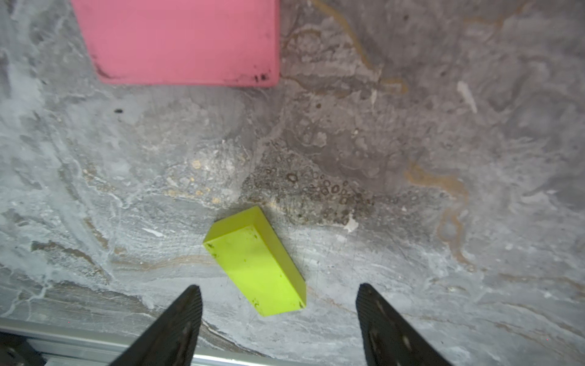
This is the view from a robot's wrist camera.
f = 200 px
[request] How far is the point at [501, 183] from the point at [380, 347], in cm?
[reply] 8.1
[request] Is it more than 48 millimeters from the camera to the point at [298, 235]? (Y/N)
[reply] Y
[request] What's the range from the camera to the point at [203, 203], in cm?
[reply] 10.6
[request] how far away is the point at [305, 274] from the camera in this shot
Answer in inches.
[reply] 4.9
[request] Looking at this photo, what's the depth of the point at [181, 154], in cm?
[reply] 9.5
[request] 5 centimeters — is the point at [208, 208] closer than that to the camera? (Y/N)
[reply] N
